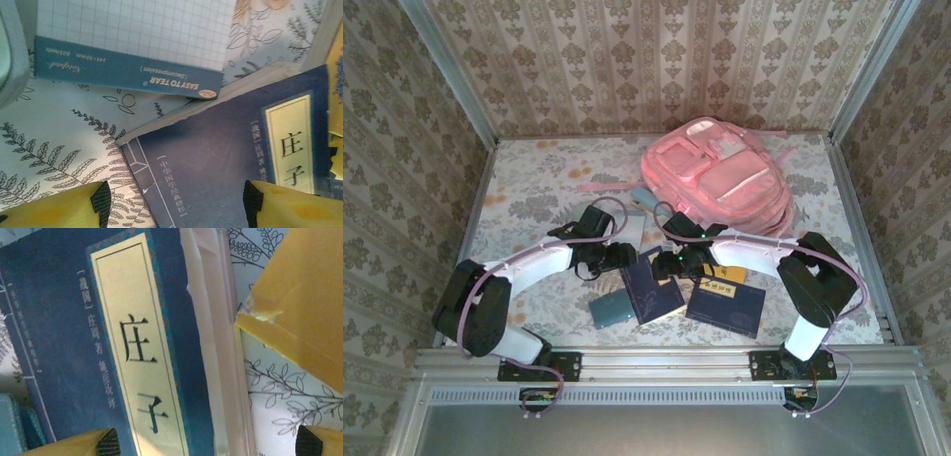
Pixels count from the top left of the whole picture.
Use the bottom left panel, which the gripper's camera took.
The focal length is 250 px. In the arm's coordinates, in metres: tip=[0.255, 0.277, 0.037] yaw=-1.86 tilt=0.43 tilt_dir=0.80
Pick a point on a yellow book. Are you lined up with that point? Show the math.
Yellow book: pixel (331, 272)
Going straight down, the gripper lands at: (207, 439)
Error right in the picture ≈ 0.037 m
Error up in the picture ≈ 0.059 m
Picture right, in the arm's axes = (cos(yaw), sin(yaw)) = (cos(-1.86), sin(-1.86)) = (-0.285, -0.958)
Picture up, in the arm's axes = (-sin(yaw), cos(yaw)) = (0.958, -0.285)
Move = error right × picture right + error up × picture up = 0.037 × (-0.285, -0.958) + 0.059 × (0.958, -0.285) = (0.046, -0.052) m
New position = tip + move = (0.255, 0.277) + (0.046, -0.052) = (0.301, 0.225) m
Length of the move = √(0.046² + (-0.052)²) = 0.069 m
Lined up (within 0.02 m)? 0.069 ≥ 0.02, so no
